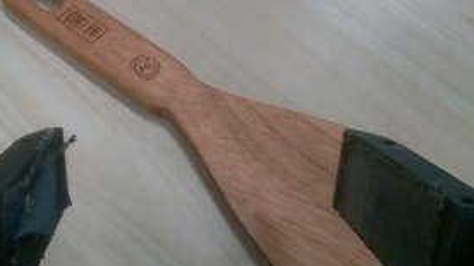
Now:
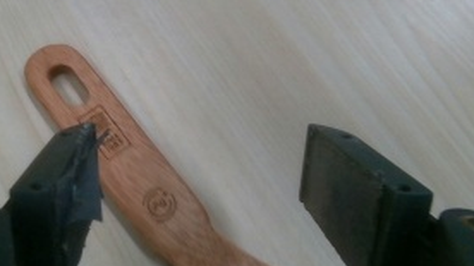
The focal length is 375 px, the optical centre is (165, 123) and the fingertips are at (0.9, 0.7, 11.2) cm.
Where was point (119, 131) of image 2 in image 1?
[95, 21]
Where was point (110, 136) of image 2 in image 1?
[88, 27]
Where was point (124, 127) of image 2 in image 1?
[99, 18]
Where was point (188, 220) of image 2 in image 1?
[172, 74]
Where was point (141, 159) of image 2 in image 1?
[120, 38]
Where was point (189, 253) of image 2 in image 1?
[180, 98]
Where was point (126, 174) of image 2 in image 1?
[109, 50]
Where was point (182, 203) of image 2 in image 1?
[164, 63]
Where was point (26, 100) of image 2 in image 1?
[6, 20]
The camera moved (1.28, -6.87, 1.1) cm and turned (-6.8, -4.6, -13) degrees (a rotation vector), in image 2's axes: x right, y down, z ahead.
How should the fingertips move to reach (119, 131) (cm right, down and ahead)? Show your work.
Match in image 1: (95, 21)
Lens distortion: small
With the camera's turn undone = (95, 21) rotated by (6.8, 4.6, 13) degrees = (154, -37)
Disparity in y = -37 - 131 = -168 px
Pixels from centre = -37 - 123 = -160 px
Depth = (focal length * move down - pixels from centre * move ahead) / disparity = (375 * (-6.87) - (-160) * 1.1) / (-168) = (-2576.25 - (-176)) / (-168) = -2400.25 / (-168) = 14.3 cm
Right of the camera = (x - centre x) * depth / focal length = (119 - 165) * 14.3 / 375 = -1.8 cm
Down from the camera = (y - centre y) * depth / focal length = (131 - 123) * 14.3 / 375 = 0.3 cm
Offset = (right, down, depth) - fingertips = (-1.8, 0.3, 14.3) - (0.9, 0.7, 11.2) = (-2.7, -0.4, 3.1) cm
If I closed now, would that point be between the fingertips? no
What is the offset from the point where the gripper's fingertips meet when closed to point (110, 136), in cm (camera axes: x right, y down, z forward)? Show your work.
Match in image 1: (88, 27)
Lens distortion: small
With the camera's turn undone = (88, 27) rotated by (6.8, 4.6, 13) degrees = (145, -33)
Disparity in y = -33 - 136 = -169 px
Pixels from centre = -33 - 123 = -156 px
Depth = (focal length * move down - pixels from centre * move ahead) / disparity = (375 * (-6.87) - (-156) * 1.1) / (-169) = (-2576.25 - (-171.6)) / (-169) = -2404.65 / (-169) = 14.2 cm
Right of the camera = (x - centre x) * depth / focal length = (110 - 165) * 14.2 / 375 = -2.1 cm
Down from the camera = (y - centre y) * depth / focal length = (136 - 123) * 14.2 / 375 = 0.5 cm
Offset = (right, down, depth) - fingertips = (-2.1, 0.5, 14.2) - (0.9, 0.7, 11.2) = (-3.0, -0.2, 3.0) cm
If I closed now, would that point be between the fingertips? no
